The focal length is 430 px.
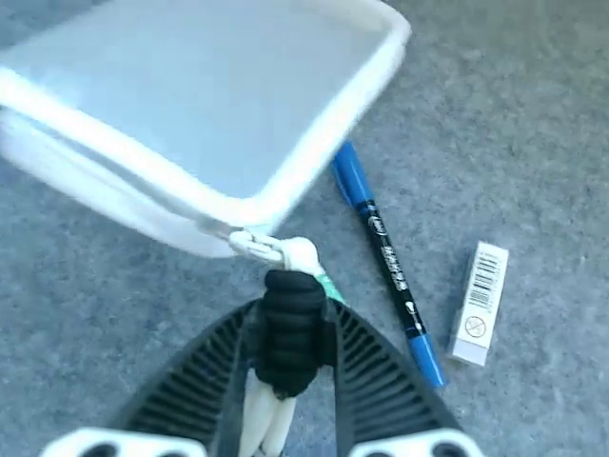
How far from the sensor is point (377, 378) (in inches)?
3.69

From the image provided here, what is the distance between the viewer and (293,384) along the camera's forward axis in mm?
123

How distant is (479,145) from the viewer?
247 mm

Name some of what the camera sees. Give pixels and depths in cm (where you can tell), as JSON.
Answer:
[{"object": "blue pen", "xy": [386, 257], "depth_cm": 22.1}, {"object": "small white eraser", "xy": [479, 303], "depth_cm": 21.3}, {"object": "pouch", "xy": [208, 105]}]

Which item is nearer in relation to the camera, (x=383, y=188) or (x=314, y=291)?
(x=314, y=291)

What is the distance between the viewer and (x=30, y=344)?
8.60 inches

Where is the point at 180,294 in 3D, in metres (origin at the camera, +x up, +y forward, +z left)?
(-0.034, 0.225, 0.072)

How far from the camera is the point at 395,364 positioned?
0.319 ft

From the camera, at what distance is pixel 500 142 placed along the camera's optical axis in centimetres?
24.7

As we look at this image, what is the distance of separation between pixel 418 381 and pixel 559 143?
211 millimetres

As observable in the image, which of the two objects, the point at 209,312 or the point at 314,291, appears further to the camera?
the point at 209,312

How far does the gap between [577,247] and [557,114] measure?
0.08 metres

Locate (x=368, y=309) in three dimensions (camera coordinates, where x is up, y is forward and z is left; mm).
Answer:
(-42, 222, -27)

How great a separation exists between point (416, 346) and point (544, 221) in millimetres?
99

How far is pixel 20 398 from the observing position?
211 millimetres

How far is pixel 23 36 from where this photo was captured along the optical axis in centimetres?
27.2

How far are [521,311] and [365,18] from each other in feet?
0.62
